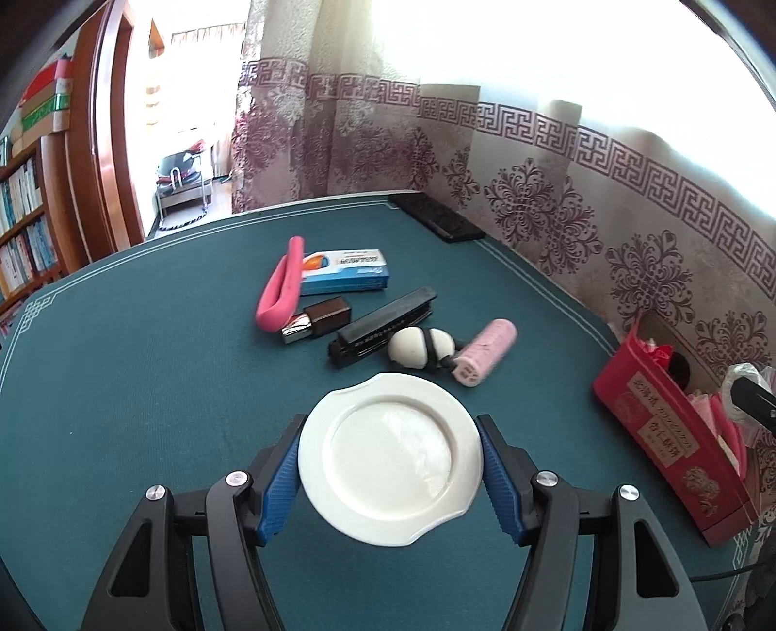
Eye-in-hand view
[request] If the photo were a map with north at the top, would the brown bottle at [318, 320] be south of the black remote?
[reply] Yes
[request] If this photo were mirrored horizontally, would the brown bottle at [318, 320] appear to the left or right of the black remote?
[reply] Right
[request] Pushing the brown bottle at [318, 320] away from the pink cylinder at [485, 351]: right or left, camera view?
[reply] Left
[request] If a cord tied at the lens exactly reached the brown bottle at [318, 320], would it be too short for the black remote?
[reply] Yes
